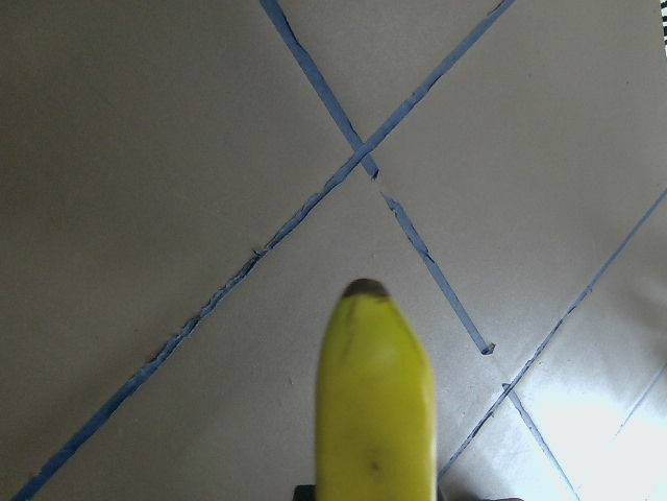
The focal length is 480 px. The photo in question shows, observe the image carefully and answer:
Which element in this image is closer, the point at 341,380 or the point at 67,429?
the point at 341,380

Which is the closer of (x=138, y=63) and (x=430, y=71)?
(x=138, y=63)

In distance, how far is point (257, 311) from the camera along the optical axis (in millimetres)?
365

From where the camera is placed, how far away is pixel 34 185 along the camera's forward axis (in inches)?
10.24

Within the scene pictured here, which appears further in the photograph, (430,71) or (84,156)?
(430,71)

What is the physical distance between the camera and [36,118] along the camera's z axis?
0.824ft

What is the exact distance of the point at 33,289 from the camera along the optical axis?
0.905ft

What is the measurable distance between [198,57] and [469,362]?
419 millimetres

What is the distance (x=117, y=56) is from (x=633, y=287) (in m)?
0.742

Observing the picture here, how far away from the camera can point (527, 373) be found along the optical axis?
62.3 cm

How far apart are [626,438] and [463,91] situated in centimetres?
83.5

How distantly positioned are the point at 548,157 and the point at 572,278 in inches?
7.30

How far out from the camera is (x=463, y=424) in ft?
1.886

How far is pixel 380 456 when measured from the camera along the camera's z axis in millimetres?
123

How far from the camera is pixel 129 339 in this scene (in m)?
0.317

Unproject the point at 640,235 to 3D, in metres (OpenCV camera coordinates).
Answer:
(0.430, -0.025, 0.679)

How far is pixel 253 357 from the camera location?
37.6cm

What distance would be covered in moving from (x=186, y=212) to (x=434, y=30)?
0.234 metres

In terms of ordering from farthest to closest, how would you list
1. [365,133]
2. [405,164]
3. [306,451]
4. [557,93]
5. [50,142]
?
[557,93], [306,451], [405,164], [365,133], [50,142]

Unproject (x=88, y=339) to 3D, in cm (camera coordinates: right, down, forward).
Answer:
(-15.3, 5.4, 30.2)

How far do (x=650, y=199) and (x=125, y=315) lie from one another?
680 millimetres

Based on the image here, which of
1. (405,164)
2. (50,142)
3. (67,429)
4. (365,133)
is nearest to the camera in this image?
(50,142)

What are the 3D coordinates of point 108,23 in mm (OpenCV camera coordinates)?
(-119, -122, 256)
